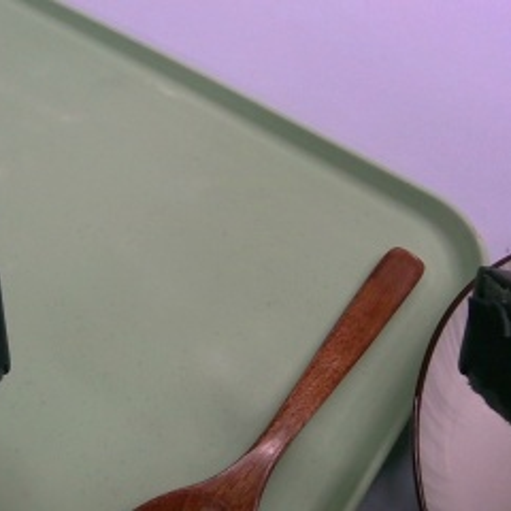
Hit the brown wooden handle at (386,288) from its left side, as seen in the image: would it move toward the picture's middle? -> no
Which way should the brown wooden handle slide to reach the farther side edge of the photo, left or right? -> left
